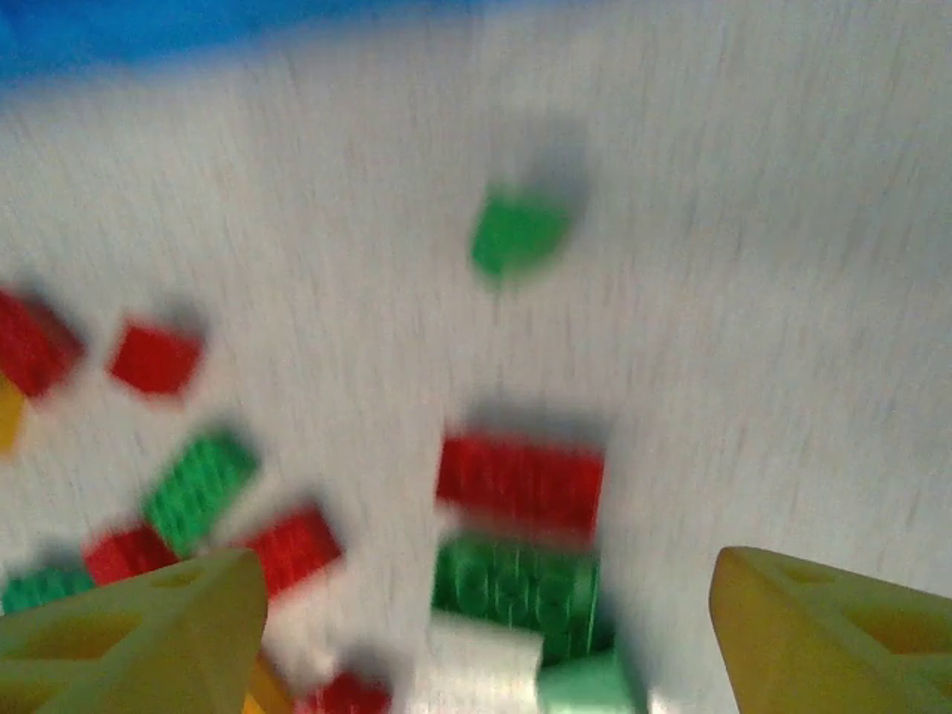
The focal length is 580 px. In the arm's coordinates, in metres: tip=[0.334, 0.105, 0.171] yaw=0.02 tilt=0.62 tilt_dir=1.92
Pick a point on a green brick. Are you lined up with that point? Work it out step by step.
Green brick: pixel (521, 229)
Where the gripper would land if lowered straight down: (564, 495)
Gap right in the image ≈ -0.012 m
Gap up in the image ≈ 0.101 m
Image right, in the arm's axes = (cos(yaw), sin(yaw)) = (cos(0.02), sin(0.02)) = (1.000, 0.020)
Image up, in the arm's axes = (-sin(yaw), cos(yaw)) = (-0.020, 1.000)
Move = gap right × image right + gap up × image up = -0.012 × (1.000, 0.020) + 0.101 × (-0.020, 1.000) = (-0.014, 0.101) m
New position = tip + move = (0.334, 0.105) + (-0.014, 0.101) = (0.320, 0.206) m
Distance to move = √((-0.014)² + 0.101²) = 0.102 m
Lined up (within 0.02 m)? 0.102 ≥ 0.02, so no
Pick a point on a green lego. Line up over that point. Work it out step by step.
Green lego: pixel (203, 482)
Where the gripper would land if lowered straight down: (564, 495)
Gap right in the image ≈ -0.162 m
Gap up in the image ≈ 0.004 m
Image right, in the arm's axes = (cos(yaw), sin(yaw)) = (cos(0.02), sin(0.02)) = (1.000, 0.020)
Image up, in the arm's axes = (-sin(yaw), cos(yaw)) = (-0.020, 1.000)
Move = gap right × image right + gap up × image up = -0.162 × (1.000, 0.020) + 0.004 × (-0.020, 1.000) = (-0.162, 0.001) m
New position = tip + move = (0.334, 0.105) + (-0.162, 0.001) = (0.172, 0.106) m
Distance to move = √((-0.162)² + 0.001²) = 0.162 m
Lined up to begin with (within 0.02 m)? 0.162 ≥ 0.02, so no
